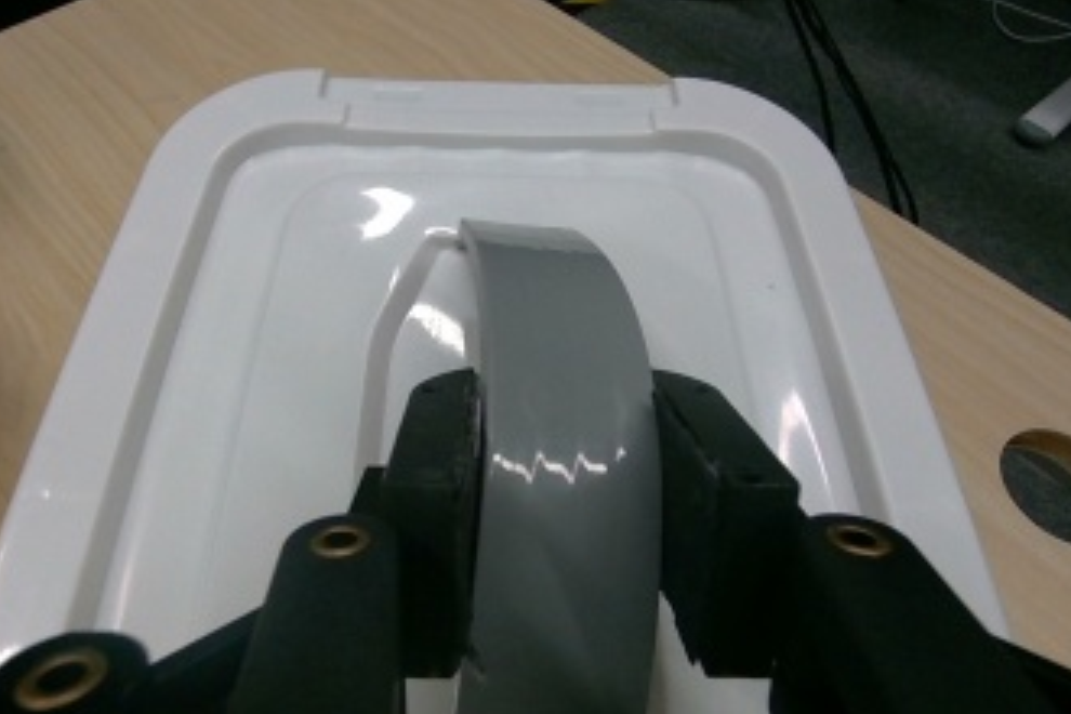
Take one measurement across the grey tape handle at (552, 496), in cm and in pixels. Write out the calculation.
Actual span: about 2.2 cm
Edge pixels: (486, 495), (658, 498)
Span in pixels = sqrt((658 - 486)^2 + (498 - 495)^2) = 172 px
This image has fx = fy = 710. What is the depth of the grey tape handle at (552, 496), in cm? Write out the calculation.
Distance = focal length * actual span / span in pixels = 710 * 2.2 / 172 = 9.1 cm
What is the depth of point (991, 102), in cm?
142.9
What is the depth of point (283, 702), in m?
0.051
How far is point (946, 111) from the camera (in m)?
1.408
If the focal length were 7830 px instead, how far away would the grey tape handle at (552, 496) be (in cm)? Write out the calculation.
Distance = focal length * actual span / span in pixels = 7830 * 2.2 / 172 = 100.2 cm
